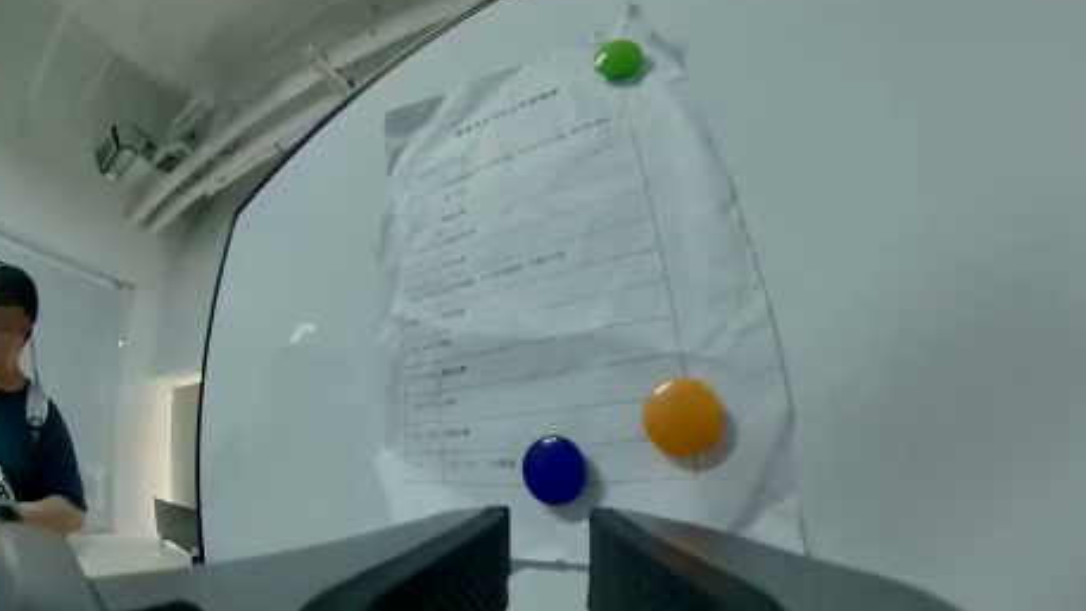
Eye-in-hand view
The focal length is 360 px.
(1) Width across the blue magnet at (554, 469), please. Round it.
Solution: approximately 0.03 meters
(2) What depth does the camera see the orange magnet at (683, 414) at? Round it.
Solution: approximately 0.13 meters
